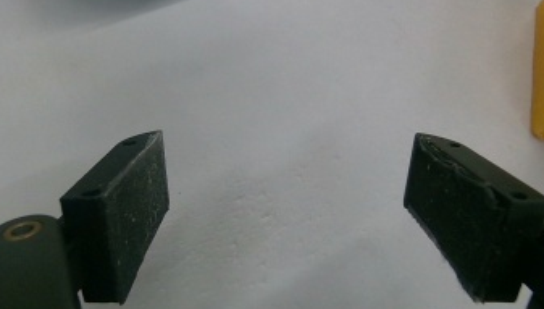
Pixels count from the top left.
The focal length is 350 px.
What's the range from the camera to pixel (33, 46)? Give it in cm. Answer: ~15.3 centimeters
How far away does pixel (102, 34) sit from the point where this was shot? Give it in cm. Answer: ~16.1 centimeters
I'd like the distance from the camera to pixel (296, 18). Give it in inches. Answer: ~7.3 inches
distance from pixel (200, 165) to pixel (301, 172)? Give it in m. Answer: ~0.041 meters
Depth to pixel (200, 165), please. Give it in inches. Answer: ~5.6 inches
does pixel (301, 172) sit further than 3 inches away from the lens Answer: yep
